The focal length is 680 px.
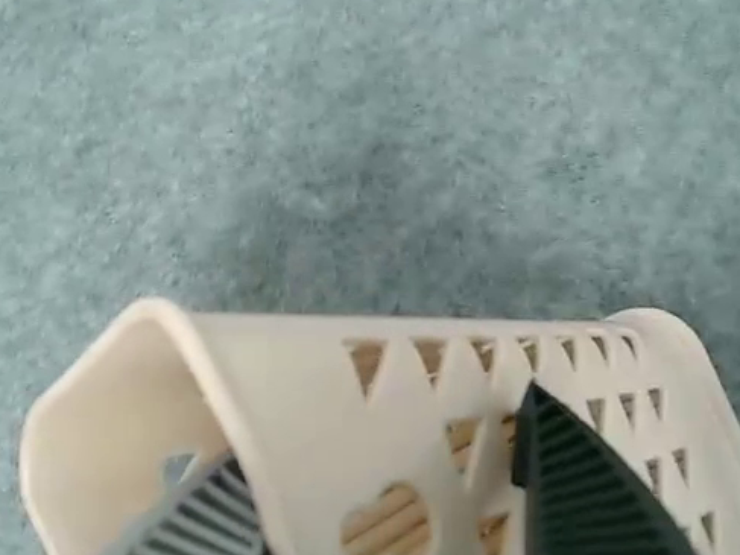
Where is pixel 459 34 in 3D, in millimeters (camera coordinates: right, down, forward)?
(35, -95, 274)

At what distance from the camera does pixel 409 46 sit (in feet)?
0.902

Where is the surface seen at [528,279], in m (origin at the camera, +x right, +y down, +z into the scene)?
(0.056, 0.001, 0.242)

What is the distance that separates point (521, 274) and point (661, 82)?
0.091 m

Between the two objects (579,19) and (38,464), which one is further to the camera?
(579,19)

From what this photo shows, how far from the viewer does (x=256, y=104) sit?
27.6 centimetres

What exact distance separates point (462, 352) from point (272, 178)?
154 millimetres

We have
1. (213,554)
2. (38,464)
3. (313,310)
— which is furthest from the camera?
(313,310)

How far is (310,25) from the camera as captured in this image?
284mm

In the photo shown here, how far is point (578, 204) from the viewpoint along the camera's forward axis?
248mm

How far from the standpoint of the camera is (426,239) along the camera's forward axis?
25.1cm

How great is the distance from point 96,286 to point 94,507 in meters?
0.133

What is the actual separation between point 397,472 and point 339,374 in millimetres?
18

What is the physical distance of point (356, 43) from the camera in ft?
0.913

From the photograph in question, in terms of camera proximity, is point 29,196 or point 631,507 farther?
point 29,196

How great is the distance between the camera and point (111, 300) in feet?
0.849

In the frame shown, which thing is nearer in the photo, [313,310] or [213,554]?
[213,554]

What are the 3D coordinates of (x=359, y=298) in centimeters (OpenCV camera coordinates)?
(-0.4, 0.8, 24.7)

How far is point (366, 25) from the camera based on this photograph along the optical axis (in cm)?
28.0

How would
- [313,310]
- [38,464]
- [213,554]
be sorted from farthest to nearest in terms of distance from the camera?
1. [313,310]
2. [38,464]
3. [213,554]

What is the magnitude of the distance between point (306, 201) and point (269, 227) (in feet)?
0.055

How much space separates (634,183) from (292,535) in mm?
201

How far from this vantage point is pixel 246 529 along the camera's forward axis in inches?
3.60
